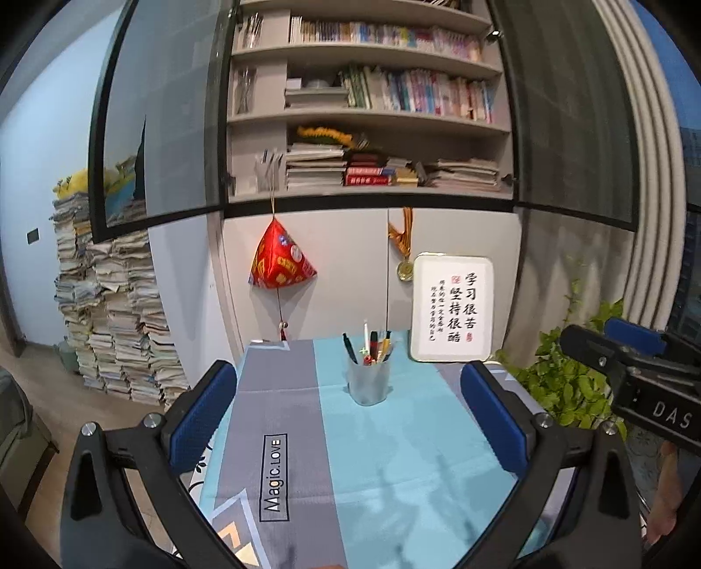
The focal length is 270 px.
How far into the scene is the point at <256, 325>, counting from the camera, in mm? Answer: Depth: 876 mm.
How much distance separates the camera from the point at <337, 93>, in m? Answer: Roughly 0.686 m.
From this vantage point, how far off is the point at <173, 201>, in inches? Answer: Approximately 19.7 in.
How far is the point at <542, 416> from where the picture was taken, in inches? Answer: Roughly 2.5 in.
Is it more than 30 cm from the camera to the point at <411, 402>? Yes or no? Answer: yes
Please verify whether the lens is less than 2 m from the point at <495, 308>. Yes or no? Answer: yes
